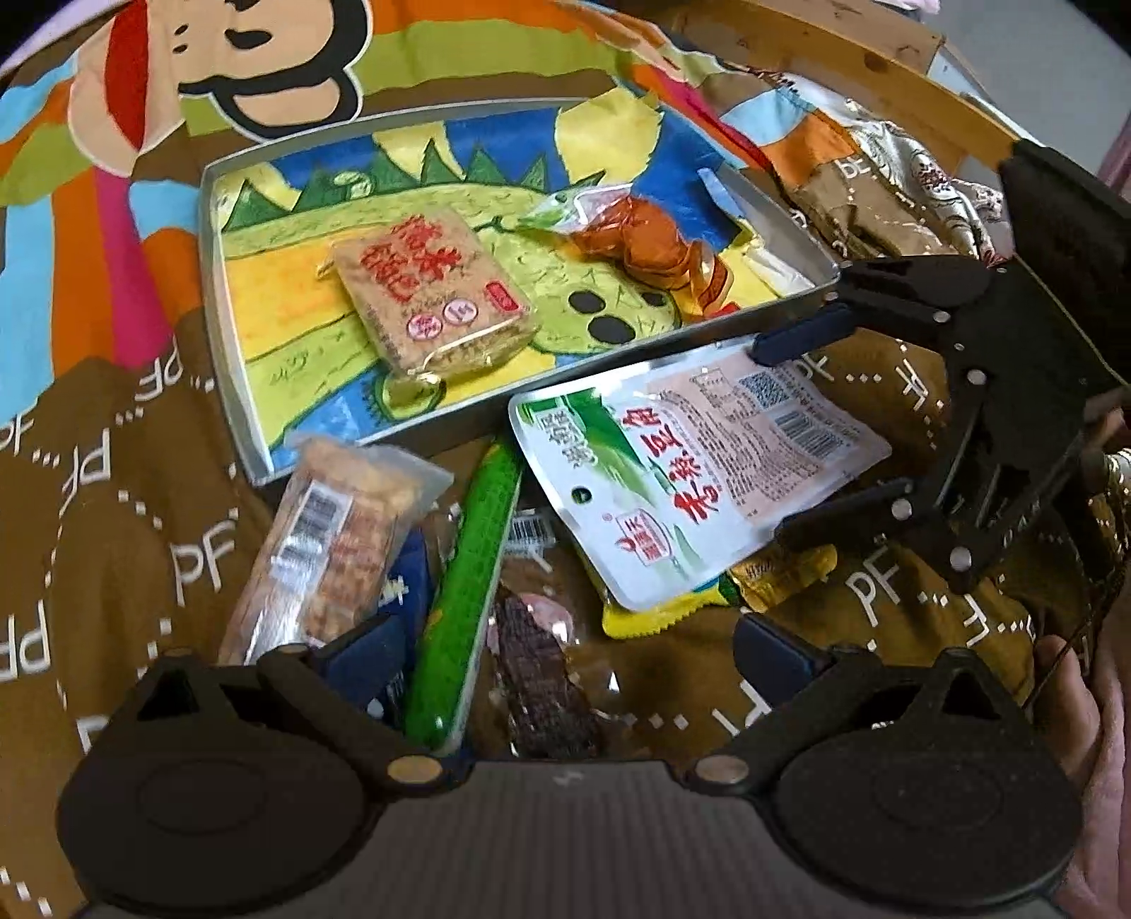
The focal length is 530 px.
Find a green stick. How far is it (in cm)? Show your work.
Location: (464, 587)
Edge pixels: (438, 589), (492, 602)
Span in pixels = sqrt((492 - 438)**2 + (602 - 589)**2) = 56 px
Real span ~ 1.6 cm
Depth = focal length * real span / span in pixels = 530 * 1.6 / 56 = 15.1 cm
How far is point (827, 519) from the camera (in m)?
0.17
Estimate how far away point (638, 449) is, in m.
0.20
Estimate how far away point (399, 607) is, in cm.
15.9
